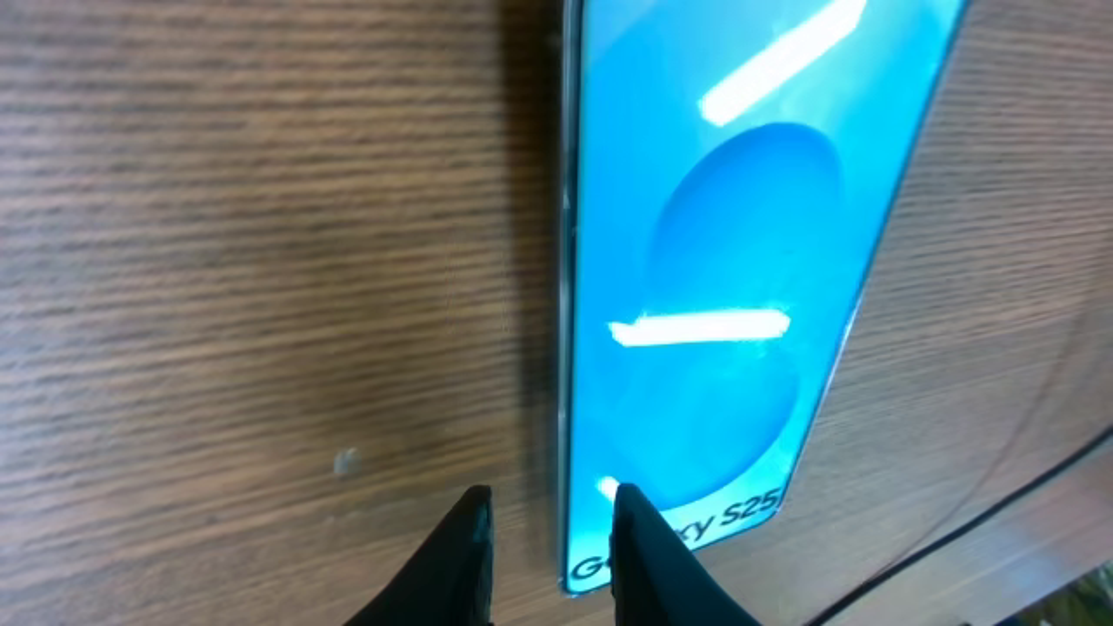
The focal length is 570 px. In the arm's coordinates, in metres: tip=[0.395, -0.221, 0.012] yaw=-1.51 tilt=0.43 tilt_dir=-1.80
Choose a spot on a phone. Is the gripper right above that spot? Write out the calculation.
Phone: pixel (748, 101)
Spot straight below the gripper: (502, 416)
Offset right in the image ≈ 0.037 m
Offset up in the image ≈ 0.061 m
Image right, in the arm's axes = (cos(yaw), sin(yaw)) = (cos(-1.51), sin(-1.51)) = (0.061, -0.998)
Image up, in the arm's axes = (-sin(yaw), cos(yaw)) = (0.998, 0.061)
Move = offset right · image right + offset up · image up = 0.037 · (0.061, -0.998) + 0.061 · (0.998, 0.061) = (0.063, -0.033) m
New position = tip + move = (0.395, -0.221) + (0.063, -0.033) = (0.458, -0.254) m
Distance to move = √(0.063² + (-0.033)²) = 0.071 m
Lined up (within 0.02 m)? 0.071 ≥ 0.02, so no
